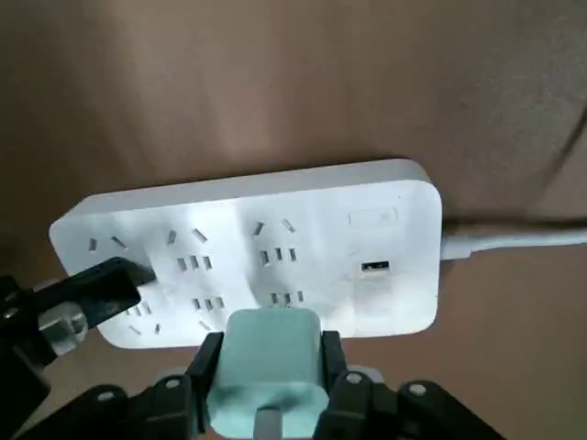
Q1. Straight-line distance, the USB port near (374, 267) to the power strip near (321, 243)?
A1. ~28 mm

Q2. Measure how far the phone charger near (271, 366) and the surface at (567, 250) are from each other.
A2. ~171 mm

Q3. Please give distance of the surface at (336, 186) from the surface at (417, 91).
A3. ~56 mm

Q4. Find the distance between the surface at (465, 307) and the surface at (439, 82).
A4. ~131 mm

